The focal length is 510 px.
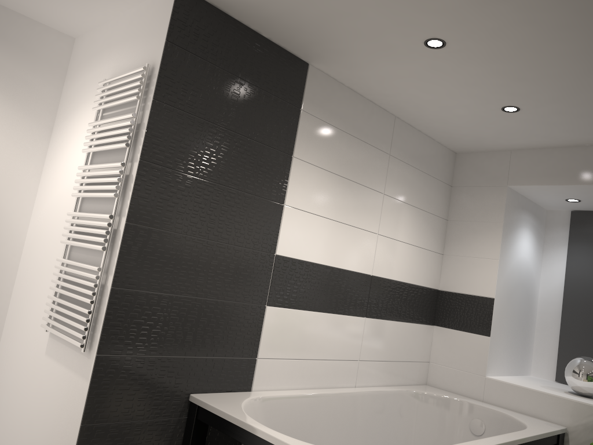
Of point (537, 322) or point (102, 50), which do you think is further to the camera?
point (537, 322)

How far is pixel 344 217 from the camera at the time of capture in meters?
3.22

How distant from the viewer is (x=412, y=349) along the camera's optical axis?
3.79 metres

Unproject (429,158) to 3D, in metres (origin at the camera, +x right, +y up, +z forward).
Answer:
(1.02, 0.36, 3.92)

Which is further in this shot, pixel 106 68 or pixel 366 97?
pixel 366 97

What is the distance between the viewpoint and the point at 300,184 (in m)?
2.94

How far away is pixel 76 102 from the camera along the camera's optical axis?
2938 millimetres

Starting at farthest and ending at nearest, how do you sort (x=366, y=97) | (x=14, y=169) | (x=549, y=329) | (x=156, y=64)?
(x=549, y=329) → (x=366, y=97) → (x=14, y=169) → (x=156, y=64)

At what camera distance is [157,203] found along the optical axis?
230 cm

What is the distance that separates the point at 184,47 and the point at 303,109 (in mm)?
815

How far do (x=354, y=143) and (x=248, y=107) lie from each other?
88 centimetres

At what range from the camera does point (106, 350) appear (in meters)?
2.15

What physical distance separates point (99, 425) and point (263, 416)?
2.73ft

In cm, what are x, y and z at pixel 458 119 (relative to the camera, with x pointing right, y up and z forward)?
(109, 58, 346)

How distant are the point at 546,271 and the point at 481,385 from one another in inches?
49.7

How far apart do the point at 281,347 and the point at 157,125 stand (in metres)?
1.39

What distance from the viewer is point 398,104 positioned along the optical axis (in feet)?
11.1

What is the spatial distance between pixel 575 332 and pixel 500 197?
4.15 feet

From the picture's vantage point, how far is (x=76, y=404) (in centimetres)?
214

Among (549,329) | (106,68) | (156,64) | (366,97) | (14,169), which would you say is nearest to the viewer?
(156,64)

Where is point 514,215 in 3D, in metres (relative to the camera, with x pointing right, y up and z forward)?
(1.68, -0.07, 3.95)

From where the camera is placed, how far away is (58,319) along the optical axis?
246 cm

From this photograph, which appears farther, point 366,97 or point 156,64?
point 366,97
